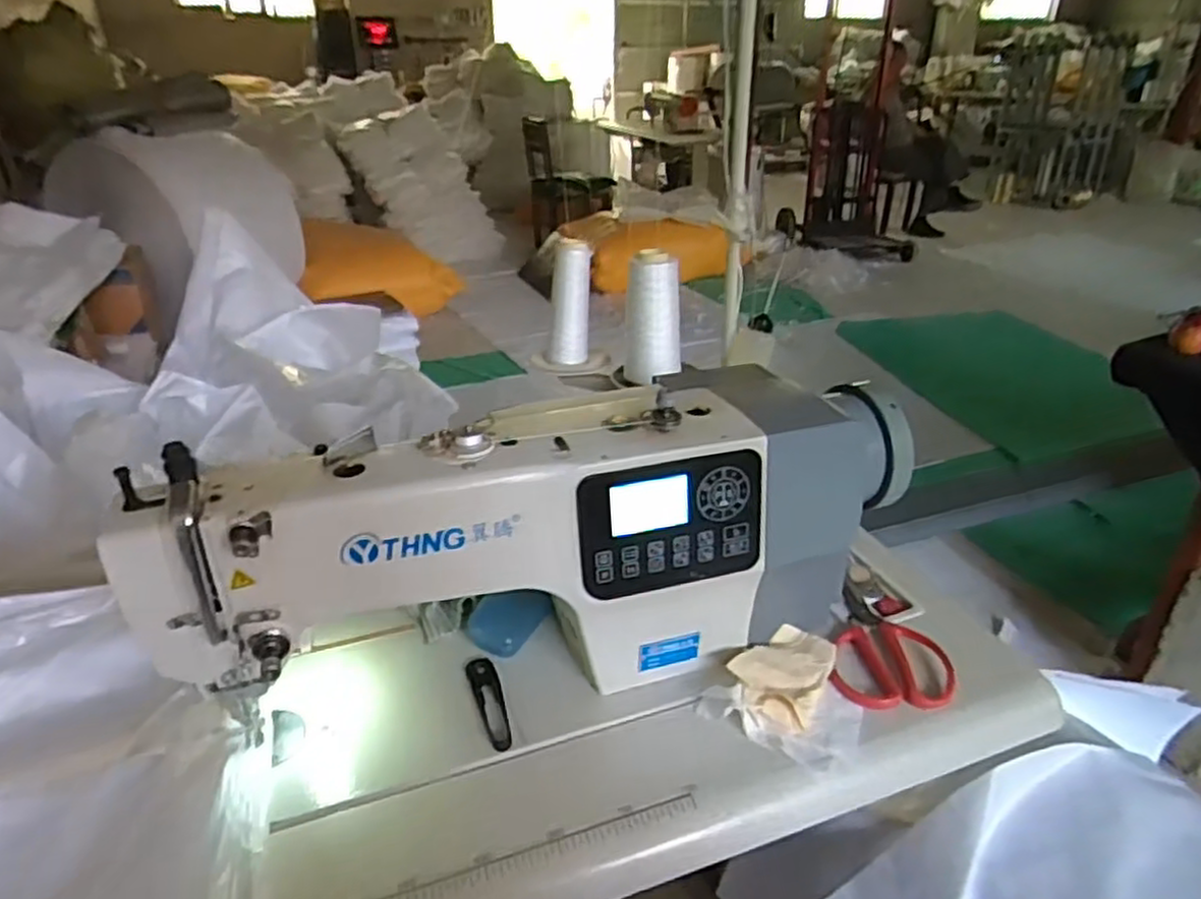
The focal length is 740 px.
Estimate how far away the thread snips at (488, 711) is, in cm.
62.6
